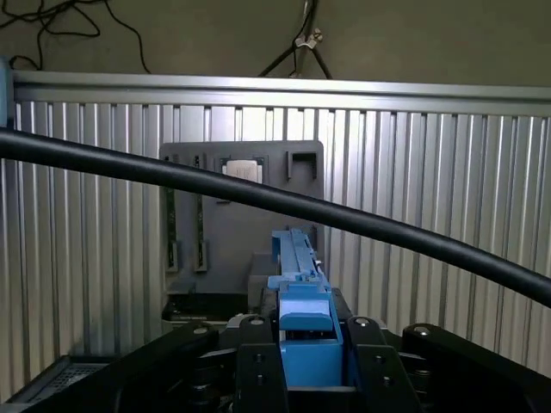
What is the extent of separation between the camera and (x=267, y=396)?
2.75 inches

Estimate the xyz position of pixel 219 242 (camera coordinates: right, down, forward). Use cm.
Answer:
(-7.2, 4.1, 43.6)

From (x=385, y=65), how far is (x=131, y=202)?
47.63 inches

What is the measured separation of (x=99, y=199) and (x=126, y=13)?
3.748ft

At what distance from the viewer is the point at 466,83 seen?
133.6 centimetres

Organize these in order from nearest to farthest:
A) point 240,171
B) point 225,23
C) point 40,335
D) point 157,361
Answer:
point 157,361, point 240,171, point 40,335, point 225,23

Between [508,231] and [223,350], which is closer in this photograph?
[223,350]

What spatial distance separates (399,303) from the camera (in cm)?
45.4

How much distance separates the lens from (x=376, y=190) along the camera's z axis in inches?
17.44

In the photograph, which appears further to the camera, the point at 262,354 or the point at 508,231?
the point at 508,231

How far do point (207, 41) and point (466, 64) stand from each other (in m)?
1.015

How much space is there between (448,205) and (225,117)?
31.4 cm

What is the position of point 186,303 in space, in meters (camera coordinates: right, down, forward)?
(-0.103, 0.108, 0.392)

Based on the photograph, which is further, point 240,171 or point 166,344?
point 240,171

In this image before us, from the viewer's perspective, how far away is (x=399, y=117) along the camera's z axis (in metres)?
0.437

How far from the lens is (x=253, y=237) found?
0.437 m

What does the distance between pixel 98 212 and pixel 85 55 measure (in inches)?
43.67

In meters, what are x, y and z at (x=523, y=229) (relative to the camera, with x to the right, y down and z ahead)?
(0.331, 0.026, 0.448)

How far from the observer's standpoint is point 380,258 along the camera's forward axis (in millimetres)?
448

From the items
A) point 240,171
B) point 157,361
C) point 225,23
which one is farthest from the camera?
point 225,23

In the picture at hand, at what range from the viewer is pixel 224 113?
430 mm

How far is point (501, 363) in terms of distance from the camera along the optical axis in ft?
0.281

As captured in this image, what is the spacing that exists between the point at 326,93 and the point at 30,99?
1.235ft
